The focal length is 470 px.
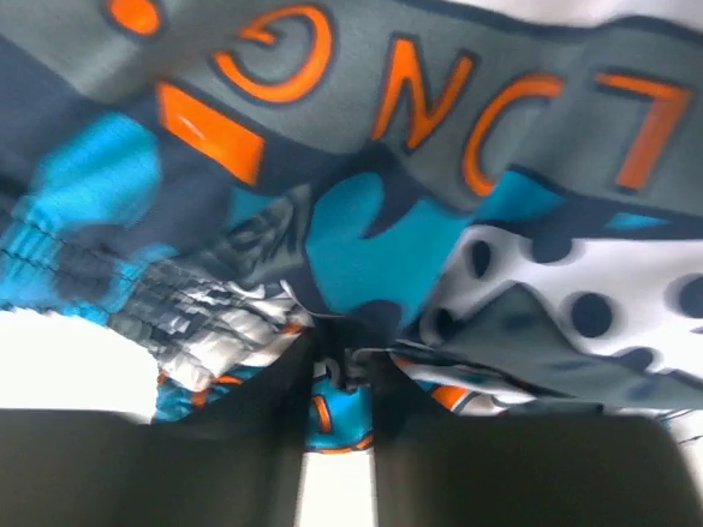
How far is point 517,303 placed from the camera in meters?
0.11

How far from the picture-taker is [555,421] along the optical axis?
0.03 metres

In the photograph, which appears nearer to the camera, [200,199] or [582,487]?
[582,487]

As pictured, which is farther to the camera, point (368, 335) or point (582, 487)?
point (368, 335)

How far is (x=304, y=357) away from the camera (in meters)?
0.11

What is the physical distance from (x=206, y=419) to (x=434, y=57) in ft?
0.24

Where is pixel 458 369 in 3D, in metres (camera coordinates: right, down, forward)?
(0.029, 0.028, 0.125)

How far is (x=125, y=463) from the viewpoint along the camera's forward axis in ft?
0.10

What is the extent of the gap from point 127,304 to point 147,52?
6.4cm

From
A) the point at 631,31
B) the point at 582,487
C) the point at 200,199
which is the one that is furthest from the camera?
the point at 200,199

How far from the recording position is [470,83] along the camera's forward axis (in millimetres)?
90

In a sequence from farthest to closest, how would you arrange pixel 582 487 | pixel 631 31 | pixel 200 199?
pixel 200 199
pixel 631 31
pixel 582 487

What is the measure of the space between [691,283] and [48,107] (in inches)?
5.59

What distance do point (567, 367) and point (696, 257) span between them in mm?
38

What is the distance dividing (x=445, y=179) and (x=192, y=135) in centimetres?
5.3

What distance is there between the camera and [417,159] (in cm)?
9.8

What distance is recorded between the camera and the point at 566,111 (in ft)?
0.30

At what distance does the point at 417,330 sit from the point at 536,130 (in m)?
0.05

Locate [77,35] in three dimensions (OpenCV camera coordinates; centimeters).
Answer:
(-5.0, -4.2, 8.8)

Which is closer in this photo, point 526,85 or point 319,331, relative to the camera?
point 526,85

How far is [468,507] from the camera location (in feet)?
0.10

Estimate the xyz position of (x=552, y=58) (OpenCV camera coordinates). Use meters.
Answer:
(0.037, -0.038, 0.087)

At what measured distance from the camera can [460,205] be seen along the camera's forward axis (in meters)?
0.10
